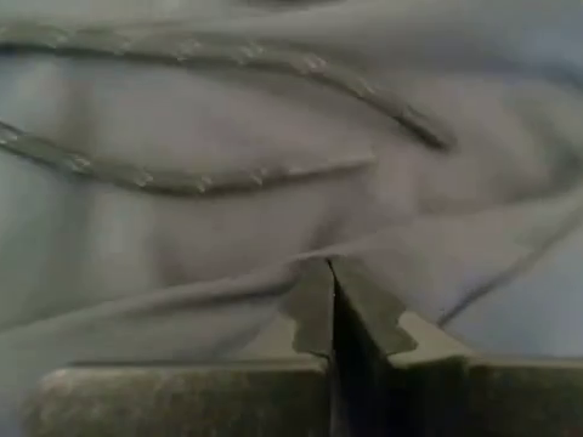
[INFO] depth of the point at (337,138): 126 millimeters
[INFO] the point at (92,180) camera range: 116 millimeters
[INFO] range to the point at (318,45): 128 millimeters
[INFO] Distance (the point at (131,189), the point at (318,45)): 75 millimeters
[INFO] distance between the point at (360,180) and the point at (92,180): 81 millimeters
